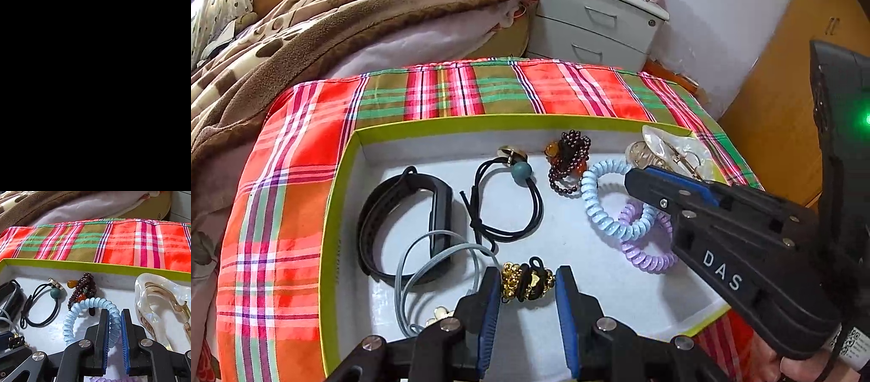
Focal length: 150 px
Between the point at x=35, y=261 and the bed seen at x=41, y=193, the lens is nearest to the point at x=35, y=261.
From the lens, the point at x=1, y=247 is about 0.277 meters away.
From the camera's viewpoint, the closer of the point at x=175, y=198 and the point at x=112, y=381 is the point at x=112, y=381.
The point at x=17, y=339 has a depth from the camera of 0.130 meters.
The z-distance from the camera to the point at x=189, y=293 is 0.100 meters.
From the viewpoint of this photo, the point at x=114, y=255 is 0.194 meters away.
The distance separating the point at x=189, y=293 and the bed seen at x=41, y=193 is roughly 0.502 meters.
